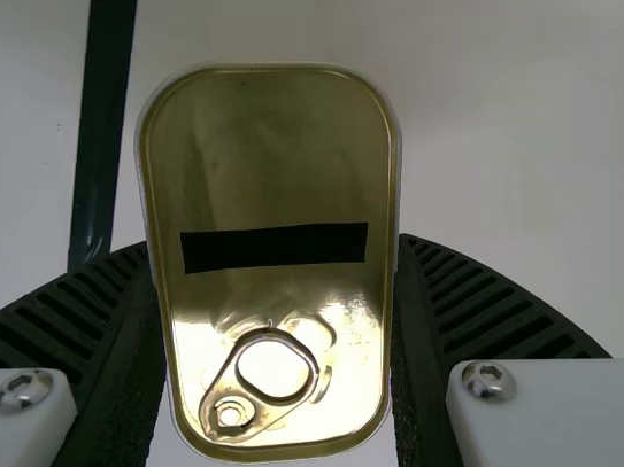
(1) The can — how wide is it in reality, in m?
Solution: 0.054 m
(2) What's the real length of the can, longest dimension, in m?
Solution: 0.093 m
